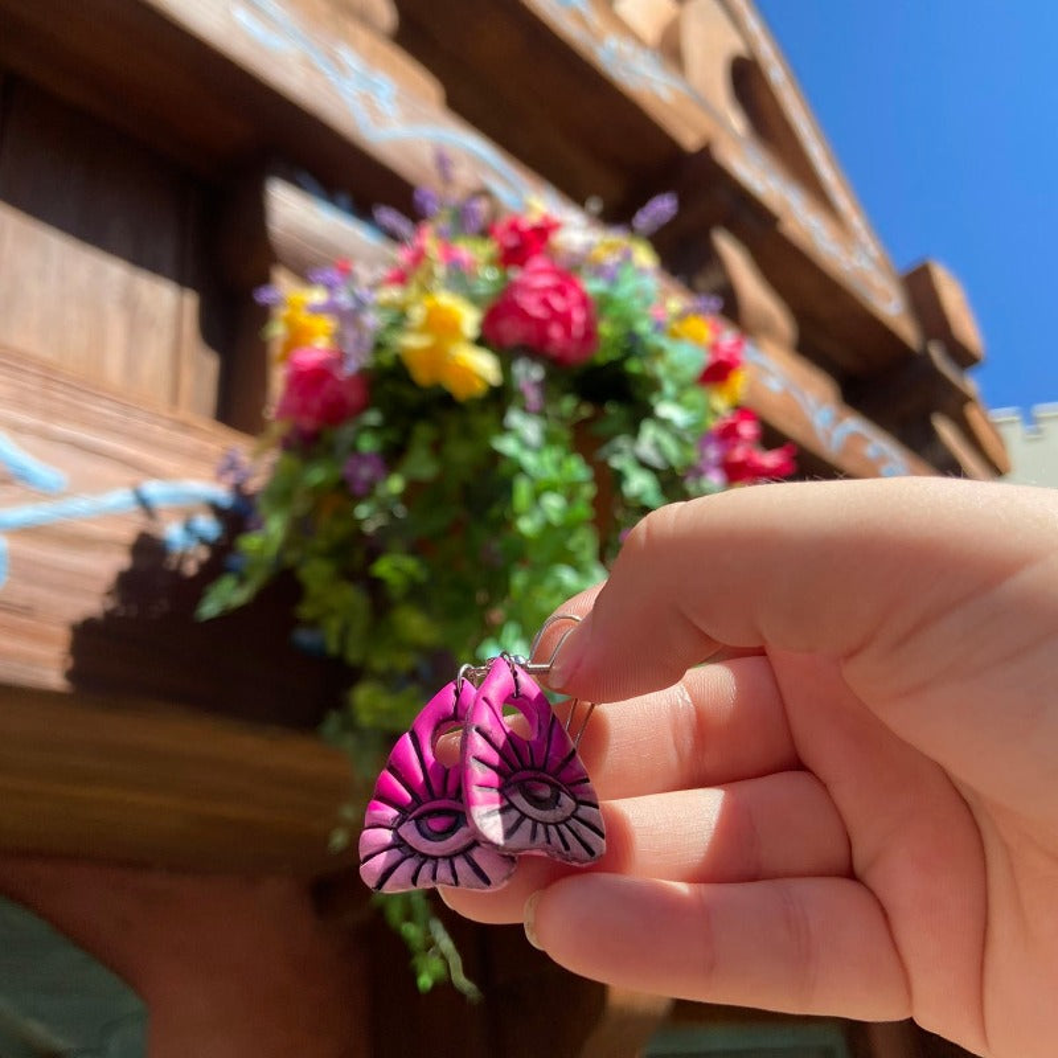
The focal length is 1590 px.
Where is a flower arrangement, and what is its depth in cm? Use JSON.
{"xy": [476, 441], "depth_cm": 147.5}
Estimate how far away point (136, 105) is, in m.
1.739
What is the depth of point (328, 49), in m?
1.800
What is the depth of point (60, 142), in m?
1.713
